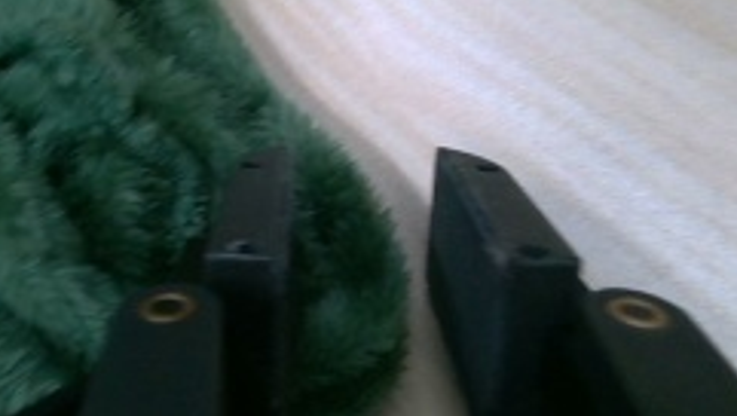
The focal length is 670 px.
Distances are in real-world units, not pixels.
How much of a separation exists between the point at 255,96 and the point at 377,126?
29mm

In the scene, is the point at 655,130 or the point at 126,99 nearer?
the point at 126,99

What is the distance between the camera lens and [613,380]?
0.063 metres

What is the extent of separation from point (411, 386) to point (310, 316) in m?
0.030

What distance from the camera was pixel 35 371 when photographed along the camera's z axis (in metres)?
0.080

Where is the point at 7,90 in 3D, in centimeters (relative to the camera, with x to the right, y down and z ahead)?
(-5.0, -1.6, 8.7)

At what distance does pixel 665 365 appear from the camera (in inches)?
2.54

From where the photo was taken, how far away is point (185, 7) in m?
0.112

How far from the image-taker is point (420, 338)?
10.1 centimetres

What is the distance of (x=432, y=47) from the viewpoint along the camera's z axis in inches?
5.12

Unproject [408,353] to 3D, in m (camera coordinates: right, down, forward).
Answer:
(0.006, 0.021, 0.102)

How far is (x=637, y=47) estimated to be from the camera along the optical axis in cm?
12.6

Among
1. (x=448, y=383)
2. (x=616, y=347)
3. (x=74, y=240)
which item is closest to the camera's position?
(x=616, y=347)

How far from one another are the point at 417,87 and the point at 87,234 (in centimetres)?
6.8

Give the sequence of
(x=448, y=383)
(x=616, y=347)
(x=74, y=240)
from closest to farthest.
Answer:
(x=616, y=347), (x=74, y=240), (x=448, y=383)

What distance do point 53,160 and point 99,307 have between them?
0.022 metres

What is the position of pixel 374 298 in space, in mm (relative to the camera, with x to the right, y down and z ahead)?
(1, 12, 94)

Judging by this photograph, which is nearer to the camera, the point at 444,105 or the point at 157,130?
the point at 157,130

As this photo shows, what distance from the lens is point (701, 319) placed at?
0.115 metres

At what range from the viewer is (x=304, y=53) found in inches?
5.22

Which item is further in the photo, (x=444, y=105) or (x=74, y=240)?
(x=444, y=105)
